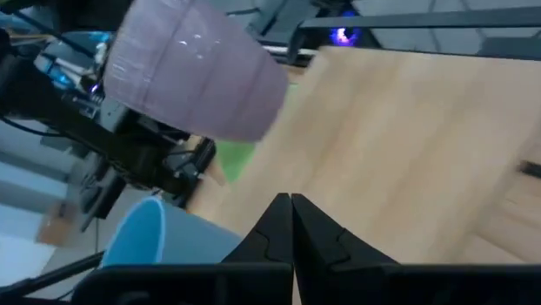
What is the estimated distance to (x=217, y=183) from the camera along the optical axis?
60.5 centimetres

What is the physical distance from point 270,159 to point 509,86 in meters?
0.188

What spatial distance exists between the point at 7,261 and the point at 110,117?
168.36 inches

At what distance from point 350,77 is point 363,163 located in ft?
0.293

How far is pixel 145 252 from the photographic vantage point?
0.186m

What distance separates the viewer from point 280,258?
6.0 centimetres

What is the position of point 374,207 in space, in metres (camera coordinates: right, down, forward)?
(0.067, 0.036, 0.184)

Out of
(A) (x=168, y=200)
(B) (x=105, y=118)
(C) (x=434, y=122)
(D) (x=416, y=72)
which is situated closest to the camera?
(C) (x=434, y=122)

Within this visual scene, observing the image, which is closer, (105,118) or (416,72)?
(416,72)

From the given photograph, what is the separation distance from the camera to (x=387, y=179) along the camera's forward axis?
0.612 feet

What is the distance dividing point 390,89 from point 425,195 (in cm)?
9.0

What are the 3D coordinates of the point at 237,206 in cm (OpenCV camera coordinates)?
(-3.4, 5.5, 28.5)

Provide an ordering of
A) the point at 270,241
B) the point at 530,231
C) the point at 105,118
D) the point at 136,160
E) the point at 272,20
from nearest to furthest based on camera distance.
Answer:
the point at 270,241 < the point at 530,231 < the point at 136,160 < the point at 105,118 < the point at 272,20

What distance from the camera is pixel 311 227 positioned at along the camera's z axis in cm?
7.7

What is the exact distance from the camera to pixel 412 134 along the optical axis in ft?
0.617

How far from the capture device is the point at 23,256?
3.811 meters

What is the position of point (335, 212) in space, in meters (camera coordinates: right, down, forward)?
(0.046, 0.043, 0.202)

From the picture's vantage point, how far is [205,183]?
644 millimetres

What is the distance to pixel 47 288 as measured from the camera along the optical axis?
23.83 inches

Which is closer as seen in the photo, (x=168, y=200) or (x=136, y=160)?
(x=136, y=160)

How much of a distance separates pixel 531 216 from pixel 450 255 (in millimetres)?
51

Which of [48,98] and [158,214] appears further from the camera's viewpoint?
[48,98]

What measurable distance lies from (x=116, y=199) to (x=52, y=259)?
400.4 cm
